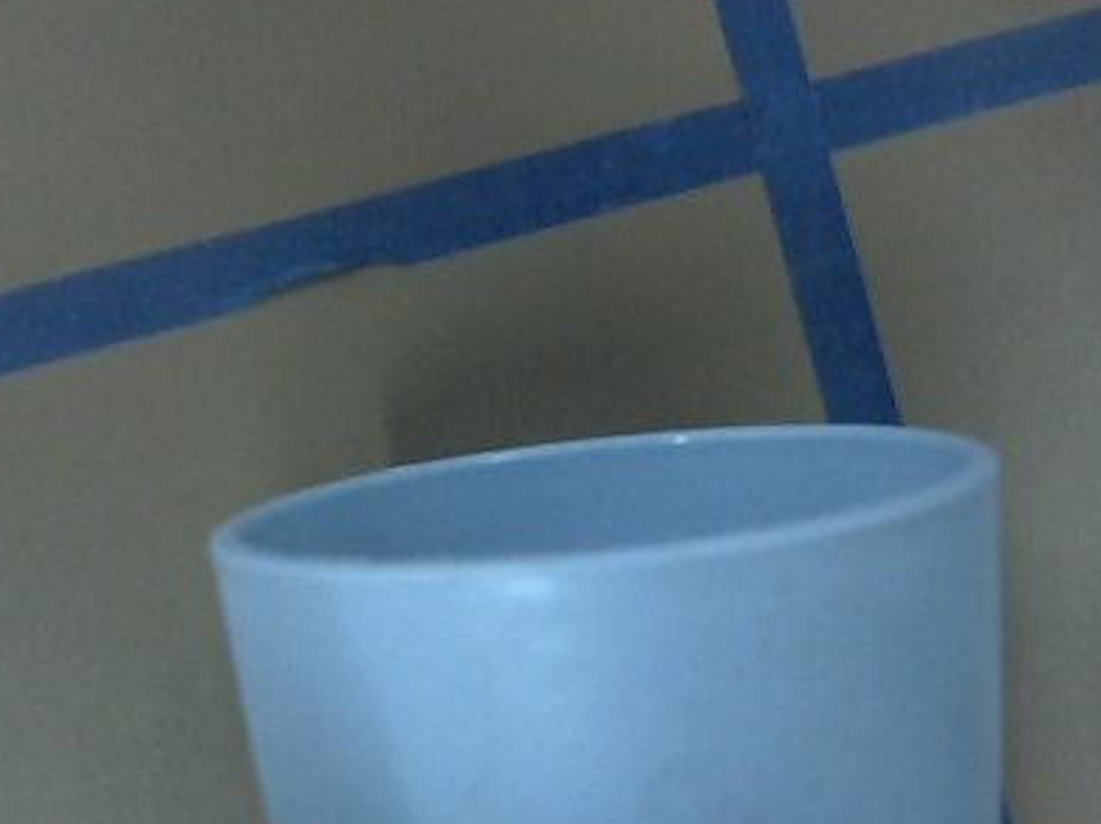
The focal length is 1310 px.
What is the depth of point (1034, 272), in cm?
18.7
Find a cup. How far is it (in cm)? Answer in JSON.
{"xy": [625, 718], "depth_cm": 11.1}
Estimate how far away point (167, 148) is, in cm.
17.3
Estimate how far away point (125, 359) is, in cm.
17.3
